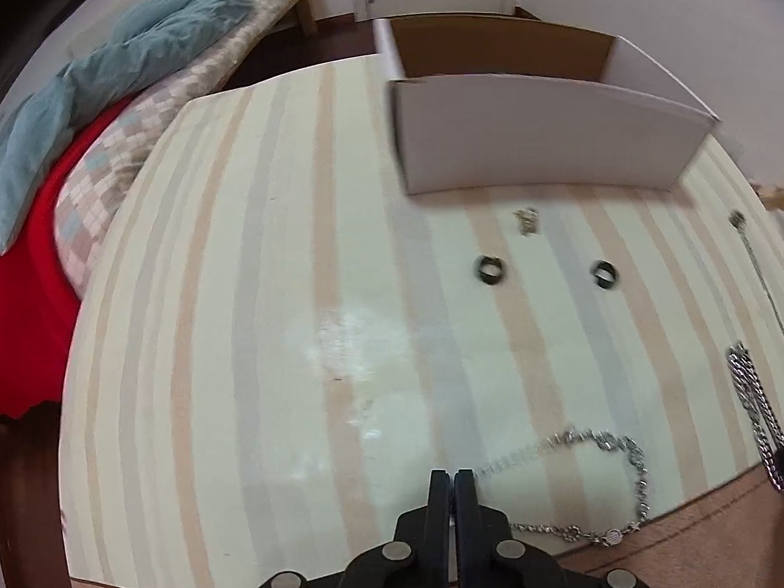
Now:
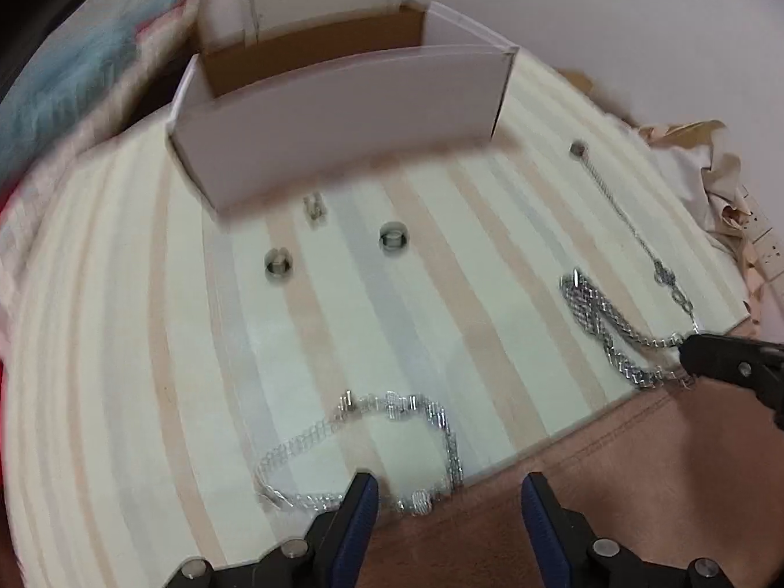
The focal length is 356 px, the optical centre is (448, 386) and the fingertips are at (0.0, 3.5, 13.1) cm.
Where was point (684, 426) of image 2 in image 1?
out of view
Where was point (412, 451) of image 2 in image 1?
[610, 487]
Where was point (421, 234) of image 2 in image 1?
[625, 275]
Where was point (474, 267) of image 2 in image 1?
[668, 320]
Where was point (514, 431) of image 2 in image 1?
[686, 481]
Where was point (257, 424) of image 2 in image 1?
[458, 436]
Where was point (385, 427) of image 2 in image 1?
[591, 461]
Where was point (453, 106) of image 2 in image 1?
[657, 155]
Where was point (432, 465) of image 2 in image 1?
[625, 503]
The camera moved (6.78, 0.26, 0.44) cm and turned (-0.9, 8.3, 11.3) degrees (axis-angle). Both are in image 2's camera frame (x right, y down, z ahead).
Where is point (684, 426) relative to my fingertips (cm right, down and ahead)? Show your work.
Same point in image 1: out of view, so can't triangulate
Depth by eye ≈ 15.1 cm
Right of the camera ≈ 12.0 cm
Down from the camera ≈ 2.0 cm
Offset = (right, down, depth) - fingertips = (12.0, 2.0, 15.1) - (0.0, 3.5, 13.1) = (12.0, -1.5, 2.0) cm
Would the fingertips close on that exact spot? no
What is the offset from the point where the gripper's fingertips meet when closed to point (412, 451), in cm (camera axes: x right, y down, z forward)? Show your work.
Same point in image 1: (610, 487)
Lens distortion: too large to triangulate
Depth by eye ≈ 13.7 cm
Right of the camera = (x - centre x) · depth / focal length = (412 - 448) · 13.7 / 356 = -1.4 cm
Down from the camera = (y - centre y) · depth / focal length = (451 - 386) · 13.7 / 356 = 2.5 cm
Offset = (right, down, depth) - fingertips = (-1.4, 2.5, 13.7) - (0.0, 3.5, 13.1) = (-1.4, -1.0, 0.6) cm
Would the fingertips close on that exact spot? maybe
